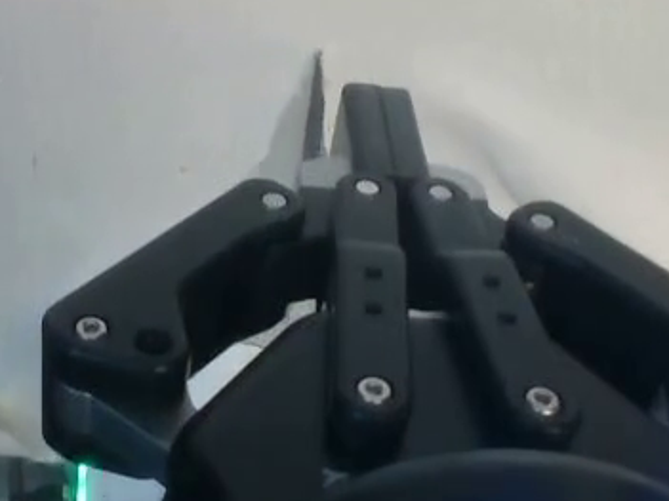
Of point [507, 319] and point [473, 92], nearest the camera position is point [507, 319].
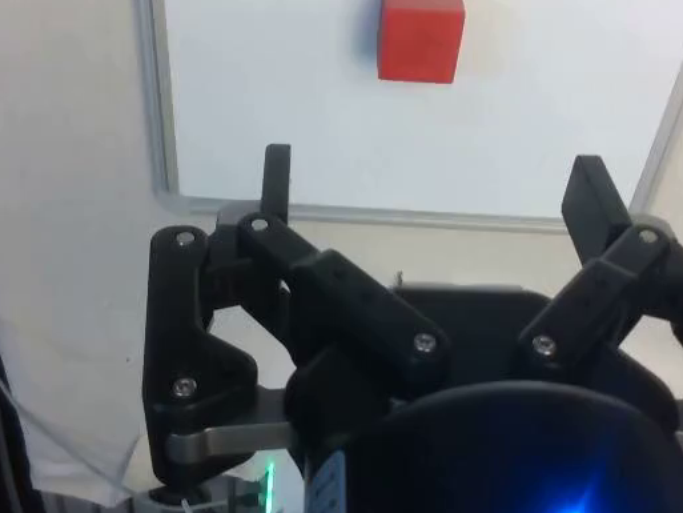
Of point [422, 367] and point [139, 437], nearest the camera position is point [422, 367].
